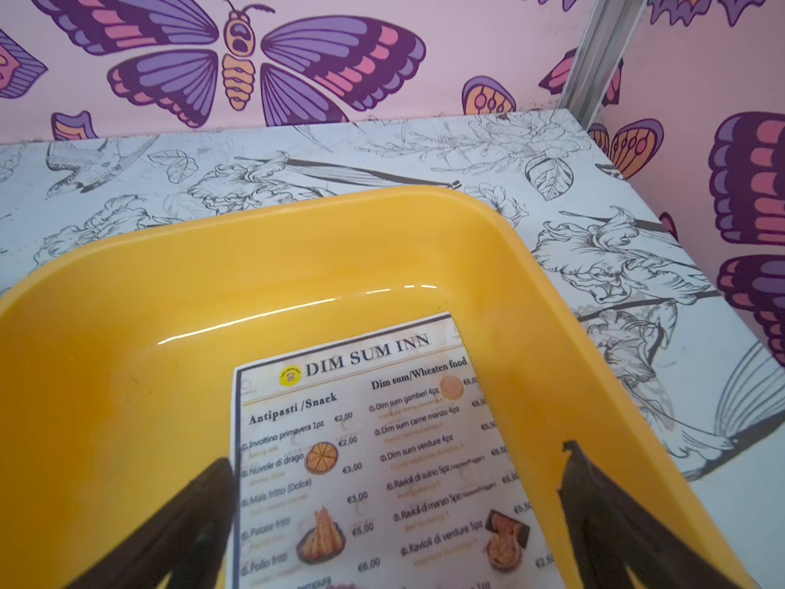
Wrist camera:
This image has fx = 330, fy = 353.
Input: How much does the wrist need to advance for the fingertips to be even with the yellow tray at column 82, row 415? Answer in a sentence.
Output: The axial distance from the jaws to the yellow tray at column 82, row 415 is 5.4 cm.
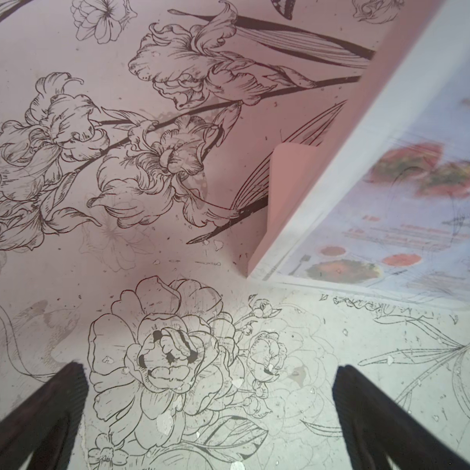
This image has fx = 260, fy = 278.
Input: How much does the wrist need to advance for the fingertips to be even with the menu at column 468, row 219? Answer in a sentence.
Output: The axial distance from the jaws to the menu at column 468, row 219 is 1.7 cm.
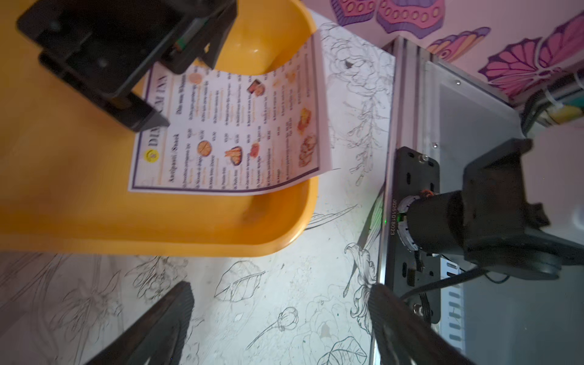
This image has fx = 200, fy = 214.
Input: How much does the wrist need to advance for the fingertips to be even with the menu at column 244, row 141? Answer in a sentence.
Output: The axial distance from the jaws to the menu at column 244, row 141 is 16.3 cm.
